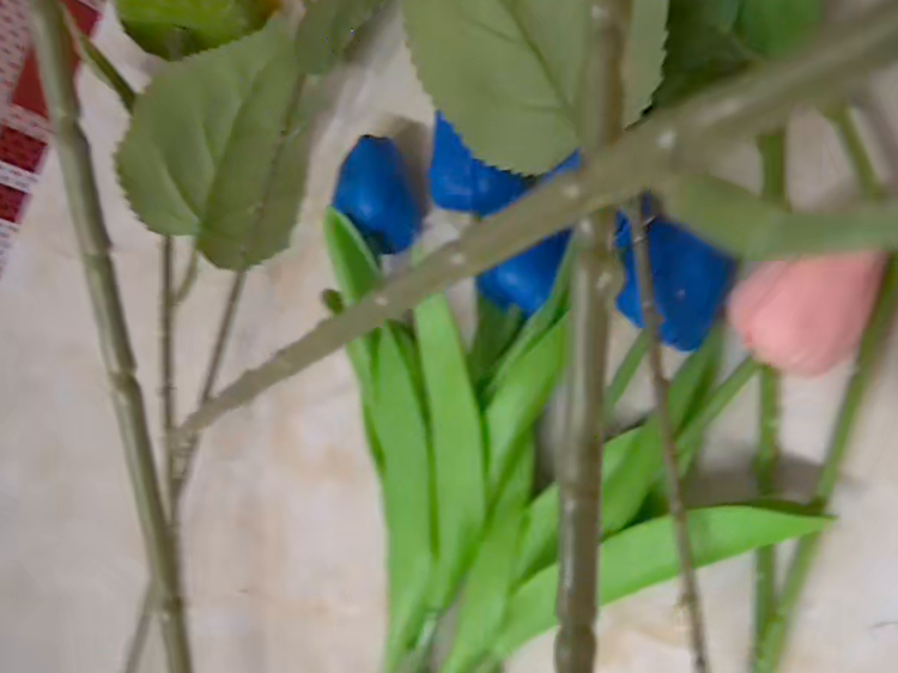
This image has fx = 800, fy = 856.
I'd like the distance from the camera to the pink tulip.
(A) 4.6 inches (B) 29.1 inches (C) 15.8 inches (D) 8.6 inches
(D) 8.6 inches
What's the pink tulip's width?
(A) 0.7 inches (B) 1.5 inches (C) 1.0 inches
(B) 1.5 inches
